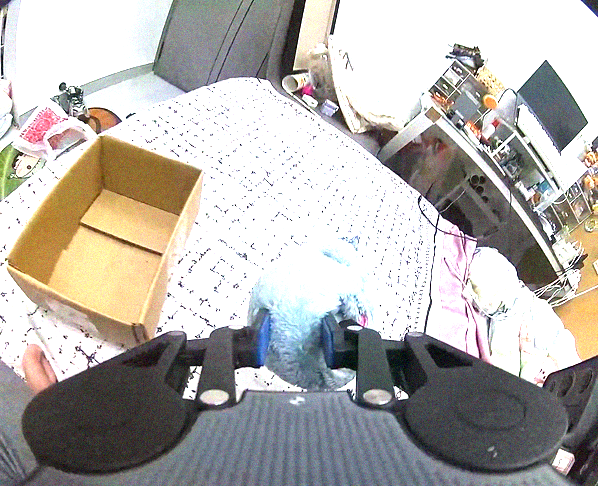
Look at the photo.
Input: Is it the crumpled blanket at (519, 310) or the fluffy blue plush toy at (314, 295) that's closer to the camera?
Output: The fluffy blue plush toy.
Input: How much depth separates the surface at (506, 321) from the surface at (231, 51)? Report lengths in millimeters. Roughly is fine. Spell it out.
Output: Five hundred twenty-seven millimetres.
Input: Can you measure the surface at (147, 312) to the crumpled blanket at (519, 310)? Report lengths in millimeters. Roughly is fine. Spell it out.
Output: Seven hundred ninety-six millimetres.
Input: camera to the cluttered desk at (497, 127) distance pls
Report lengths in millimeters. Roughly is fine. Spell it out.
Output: Seven hundred eighty-four millimetres.
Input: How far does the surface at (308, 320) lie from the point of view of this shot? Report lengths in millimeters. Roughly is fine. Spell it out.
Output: One hundred thirty-three millimetres.
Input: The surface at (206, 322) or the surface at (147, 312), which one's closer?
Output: The surface at (147, 312).
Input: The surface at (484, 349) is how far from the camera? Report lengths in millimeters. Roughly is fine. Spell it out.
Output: Four hundred eighty-three millimetres.
